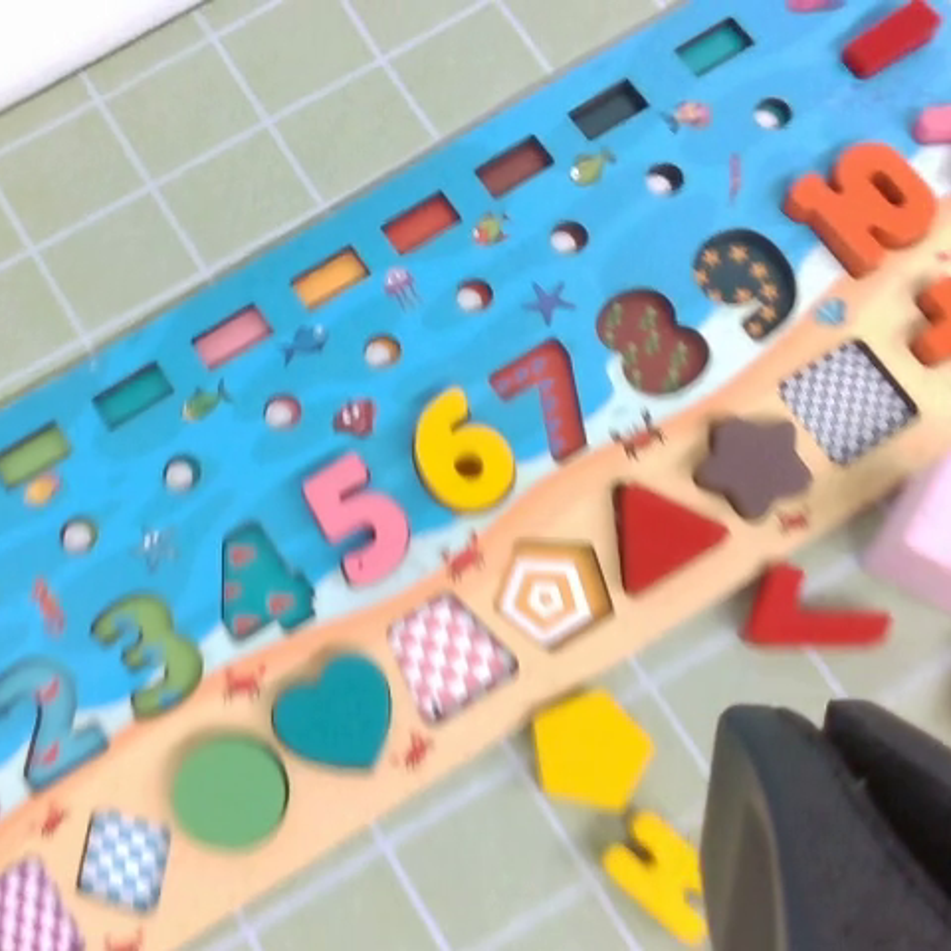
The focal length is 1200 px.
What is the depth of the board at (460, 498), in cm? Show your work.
Real size ≈ 17.8 cm
Edges: (303, 233), (573, 688)
Size in pixels = √((573 − 303)² + (688 − 233)²) = 529 px
Depth = focal length × real size / size in pixels = 1200 × 17.8 / 529 = 40.4 cm
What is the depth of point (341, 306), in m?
0.41
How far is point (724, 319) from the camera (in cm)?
40.6
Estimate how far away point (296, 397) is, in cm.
40.0
